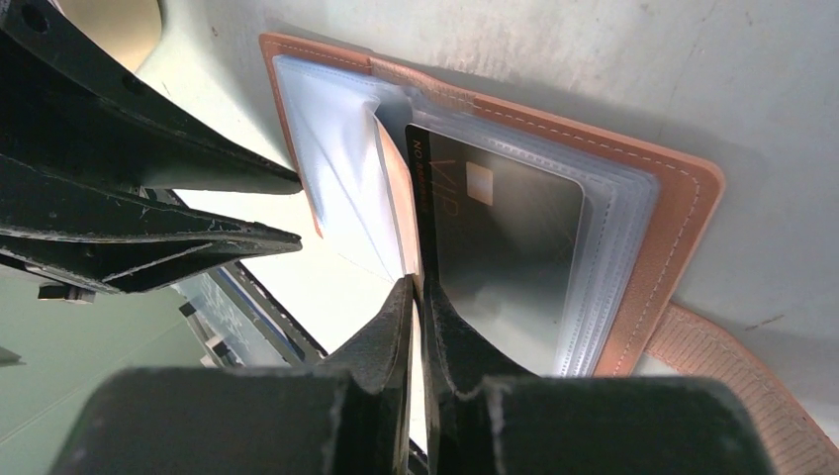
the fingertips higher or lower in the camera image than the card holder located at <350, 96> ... Lower
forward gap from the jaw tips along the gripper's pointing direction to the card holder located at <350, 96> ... 0.043 metres
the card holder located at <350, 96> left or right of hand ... Left
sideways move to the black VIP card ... 0.023 metres to the right
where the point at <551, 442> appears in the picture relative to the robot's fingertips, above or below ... Below
